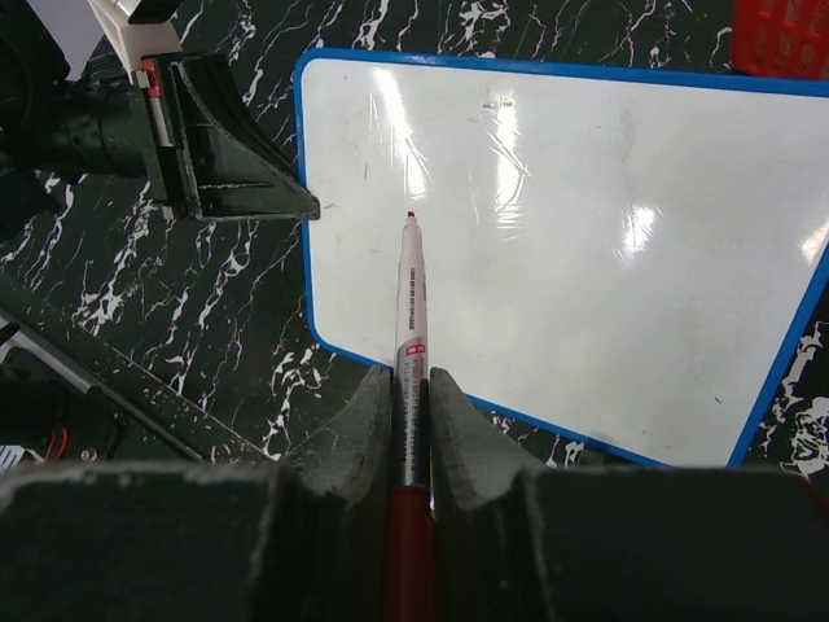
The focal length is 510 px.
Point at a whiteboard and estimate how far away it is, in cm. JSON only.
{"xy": [626, 220], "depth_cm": 25.4}
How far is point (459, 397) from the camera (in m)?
0.115
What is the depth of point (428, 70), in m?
0.274
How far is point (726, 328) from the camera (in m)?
0.250
